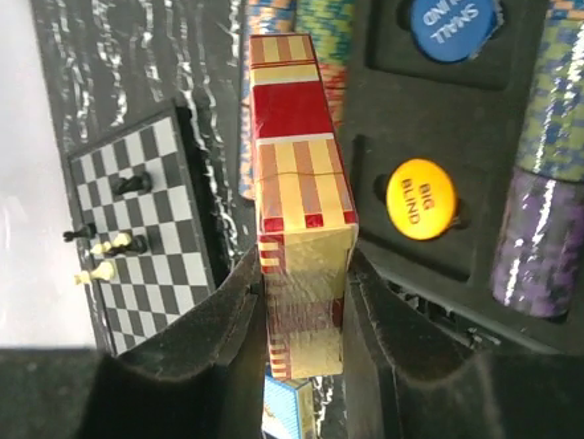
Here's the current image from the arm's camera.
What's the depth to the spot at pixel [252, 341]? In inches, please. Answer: 3.9
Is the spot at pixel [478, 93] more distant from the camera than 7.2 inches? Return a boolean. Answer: true
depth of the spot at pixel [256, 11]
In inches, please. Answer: 13.3
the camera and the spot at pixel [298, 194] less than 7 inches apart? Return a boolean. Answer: true
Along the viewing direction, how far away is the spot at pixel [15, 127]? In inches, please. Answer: 32.9
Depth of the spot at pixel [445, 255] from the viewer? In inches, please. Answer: 12.0
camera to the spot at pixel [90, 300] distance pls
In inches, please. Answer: 34.3
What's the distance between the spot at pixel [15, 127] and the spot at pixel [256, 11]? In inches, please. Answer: 25.7
